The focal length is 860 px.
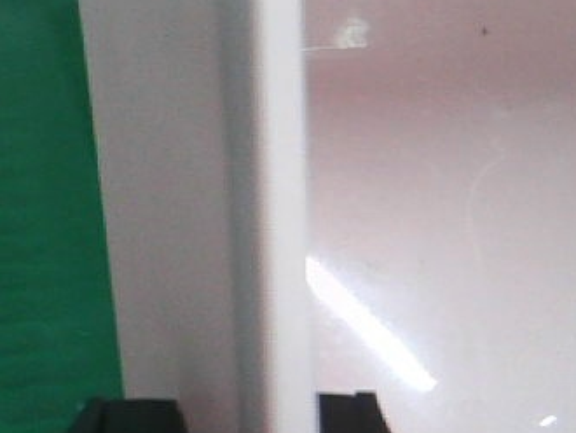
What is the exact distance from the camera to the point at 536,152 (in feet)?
0.813

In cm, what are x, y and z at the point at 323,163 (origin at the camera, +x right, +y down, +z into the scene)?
(1.1, -1.6, 25.5)

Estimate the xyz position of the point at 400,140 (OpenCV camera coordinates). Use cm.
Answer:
(3.2, -2.2, 25.0)

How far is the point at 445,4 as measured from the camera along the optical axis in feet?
0.840

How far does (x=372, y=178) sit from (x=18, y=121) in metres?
0.304

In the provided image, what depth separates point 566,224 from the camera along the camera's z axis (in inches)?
9.62

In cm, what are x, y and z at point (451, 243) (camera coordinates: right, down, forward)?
(4.5, 0.7, 24.2)

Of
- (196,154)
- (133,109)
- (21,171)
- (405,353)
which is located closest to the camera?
(196,154)

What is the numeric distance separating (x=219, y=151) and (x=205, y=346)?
0.027m

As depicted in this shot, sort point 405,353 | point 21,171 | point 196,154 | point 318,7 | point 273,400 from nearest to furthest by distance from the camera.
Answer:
1. point 273,400
2. point 196,154
3. point 405,353
4. point 318,7
5. point 21,171

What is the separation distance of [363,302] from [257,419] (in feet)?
0.488

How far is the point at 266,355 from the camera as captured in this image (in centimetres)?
8.9

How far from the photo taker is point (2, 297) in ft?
1.424

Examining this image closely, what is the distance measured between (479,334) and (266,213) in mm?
157

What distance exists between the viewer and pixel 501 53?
0.251m

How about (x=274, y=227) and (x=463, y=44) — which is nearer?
(x=274, y=227)

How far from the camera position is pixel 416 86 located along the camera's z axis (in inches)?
9.88

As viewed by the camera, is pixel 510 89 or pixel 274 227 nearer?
pixel 274 227

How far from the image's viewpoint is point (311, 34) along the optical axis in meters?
0.261

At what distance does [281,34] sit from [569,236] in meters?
0.172

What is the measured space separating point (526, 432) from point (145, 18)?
0.489 ft

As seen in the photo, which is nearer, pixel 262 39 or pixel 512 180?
pixel 262 39

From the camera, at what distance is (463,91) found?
250 millimetres
